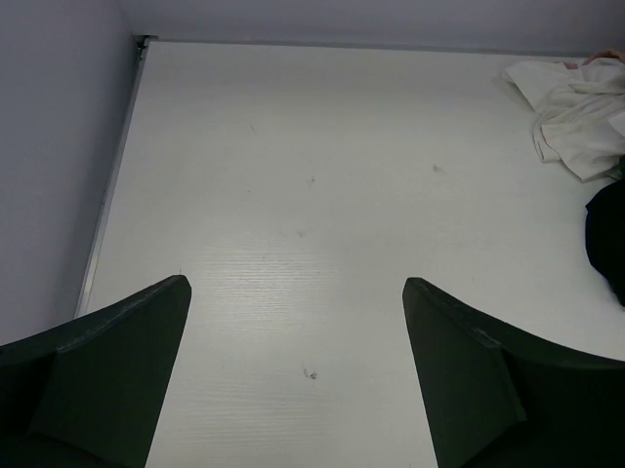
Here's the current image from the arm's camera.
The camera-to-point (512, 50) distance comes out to 70.6 centimetres.
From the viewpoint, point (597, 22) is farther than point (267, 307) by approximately 18.2 centimetres.
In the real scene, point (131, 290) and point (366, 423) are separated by 33.4 centimetres, point to point.
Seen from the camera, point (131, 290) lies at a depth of 49.0 centimetres.
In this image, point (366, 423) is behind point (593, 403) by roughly 38.7 centimetres.
